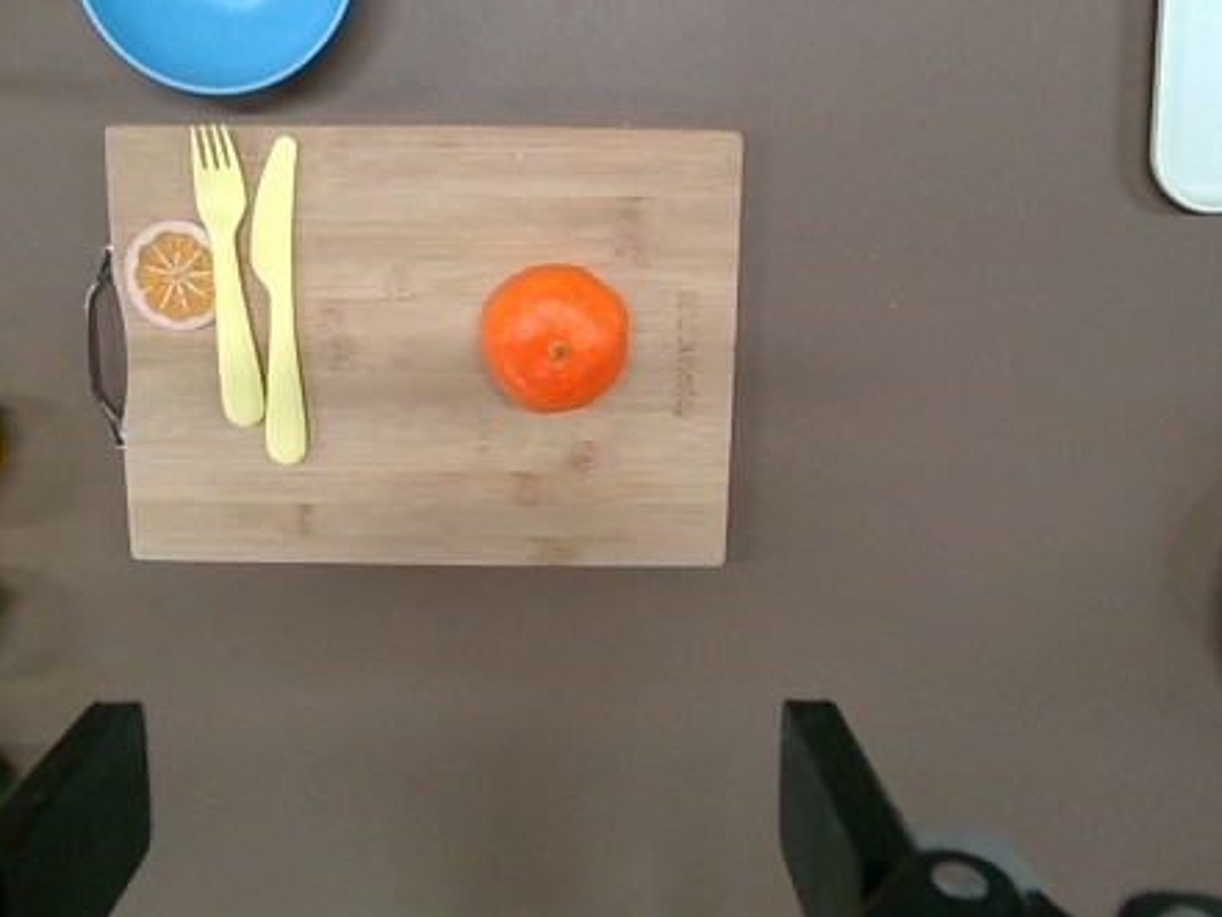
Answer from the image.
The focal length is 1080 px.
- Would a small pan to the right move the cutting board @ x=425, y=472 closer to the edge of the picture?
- yes
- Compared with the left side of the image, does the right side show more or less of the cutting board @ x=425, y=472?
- less
